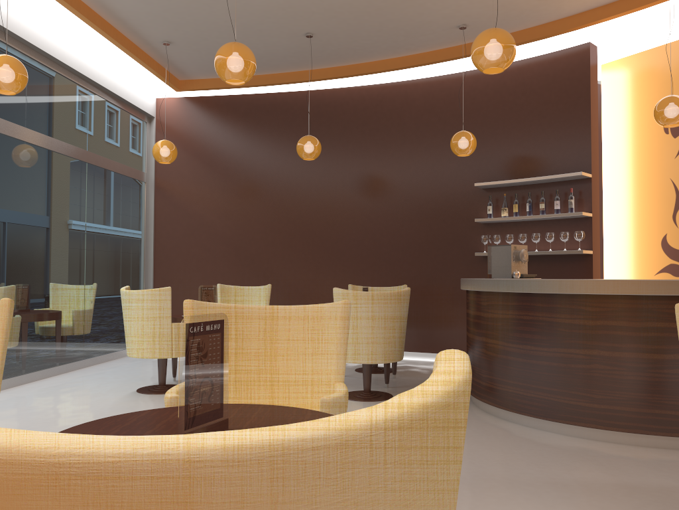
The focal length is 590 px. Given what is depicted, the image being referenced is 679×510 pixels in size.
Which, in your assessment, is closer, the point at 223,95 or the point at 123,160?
the point at 123,160

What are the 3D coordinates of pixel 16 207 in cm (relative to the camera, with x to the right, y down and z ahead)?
(-327, -48, 595)

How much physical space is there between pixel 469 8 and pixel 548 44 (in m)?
1.27

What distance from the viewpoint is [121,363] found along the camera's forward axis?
7490mm

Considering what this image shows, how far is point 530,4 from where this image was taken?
6.25 metres

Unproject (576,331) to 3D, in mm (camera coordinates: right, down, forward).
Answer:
(1648, 528, 4087)

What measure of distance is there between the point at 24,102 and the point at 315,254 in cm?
404

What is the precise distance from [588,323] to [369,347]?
186 centimetres

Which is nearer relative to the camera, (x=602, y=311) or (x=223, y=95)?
(x=602, y=311)

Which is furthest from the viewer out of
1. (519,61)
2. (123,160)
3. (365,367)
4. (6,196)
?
(123,160)

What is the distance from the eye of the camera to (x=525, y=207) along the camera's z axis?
7.20 meters

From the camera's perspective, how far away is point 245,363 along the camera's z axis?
2.65 m

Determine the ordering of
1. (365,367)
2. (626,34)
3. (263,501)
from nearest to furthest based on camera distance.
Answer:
1. (263,501)
2. (365,367)
3. (626,34)

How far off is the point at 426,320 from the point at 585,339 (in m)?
3.84

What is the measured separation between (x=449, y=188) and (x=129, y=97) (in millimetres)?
4544

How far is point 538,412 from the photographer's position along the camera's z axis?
14.0 feet

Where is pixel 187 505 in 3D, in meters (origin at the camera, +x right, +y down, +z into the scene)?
(-0.12, 0.20, 0.48)

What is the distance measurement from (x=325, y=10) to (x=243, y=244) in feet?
11.8

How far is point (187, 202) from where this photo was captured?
877cm

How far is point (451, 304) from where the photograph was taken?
770cm

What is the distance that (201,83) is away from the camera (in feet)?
28.3

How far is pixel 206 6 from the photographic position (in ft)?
20.7

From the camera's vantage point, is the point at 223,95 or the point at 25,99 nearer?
the point at 25,99
